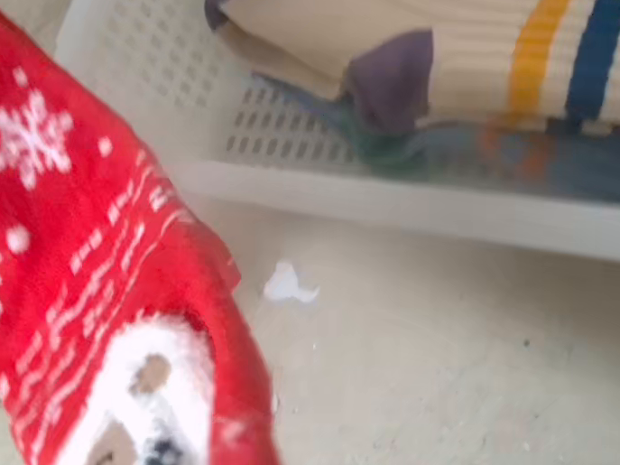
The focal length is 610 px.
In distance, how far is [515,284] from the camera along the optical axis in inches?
11.39

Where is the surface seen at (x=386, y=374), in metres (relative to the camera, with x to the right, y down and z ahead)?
(0.032, 0.061, 0.291)

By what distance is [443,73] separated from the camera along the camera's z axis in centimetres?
29.0

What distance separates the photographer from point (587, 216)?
184 millimetres

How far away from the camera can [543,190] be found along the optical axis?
278 mm

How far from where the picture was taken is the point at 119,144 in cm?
14.0

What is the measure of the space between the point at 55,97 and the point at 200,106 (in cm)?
23.2

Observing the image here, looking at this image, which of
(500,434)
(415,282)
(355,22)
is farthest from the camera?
(355,22)

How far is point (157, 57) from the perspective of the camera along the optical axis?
337mm

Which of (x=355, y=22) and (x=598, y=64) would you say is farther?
(x=355, y=22)

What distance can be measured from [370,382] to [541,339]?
7.3 cm

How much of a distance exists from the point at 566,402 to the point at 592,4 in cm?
15.7

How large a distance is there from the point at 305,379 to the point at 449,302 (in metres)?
0.07

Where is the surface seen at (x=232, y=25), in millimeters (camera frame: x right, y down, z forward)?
(-48, -111, 351)

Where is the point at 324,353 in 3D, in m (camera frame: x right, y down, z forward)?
(0.004, 0.055, 0.304)

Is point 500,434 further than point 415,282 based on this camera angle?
No

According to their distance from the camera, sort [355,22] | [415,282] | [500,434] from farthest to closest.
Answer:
[355,22] → [415,282] → [500,434]

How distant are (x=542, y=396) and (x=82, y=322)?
0.20 meters

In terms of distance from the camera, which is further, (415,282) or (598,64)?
(415,282)

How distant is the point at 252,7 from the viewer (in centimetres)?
34.4

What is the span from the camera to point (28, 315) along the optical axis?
144mm

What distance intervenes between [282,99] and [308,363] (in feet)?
0.48

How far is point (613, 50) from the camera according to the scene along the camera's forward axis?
275 mm
